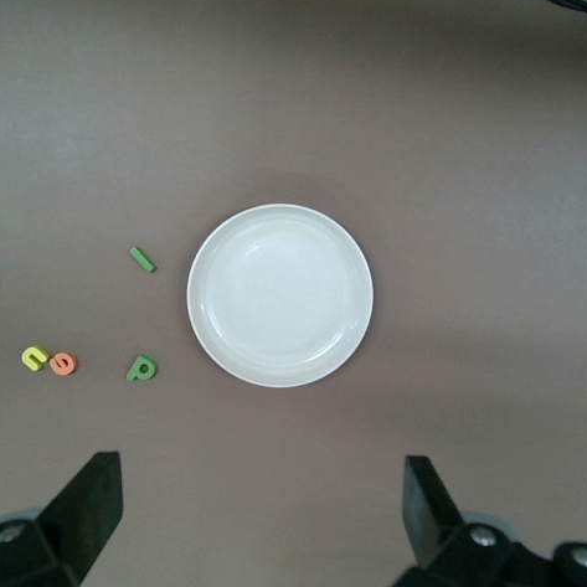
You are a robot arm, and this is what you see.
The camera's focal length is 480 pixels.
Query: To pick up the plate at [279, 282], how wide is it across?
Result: 0.197 metres
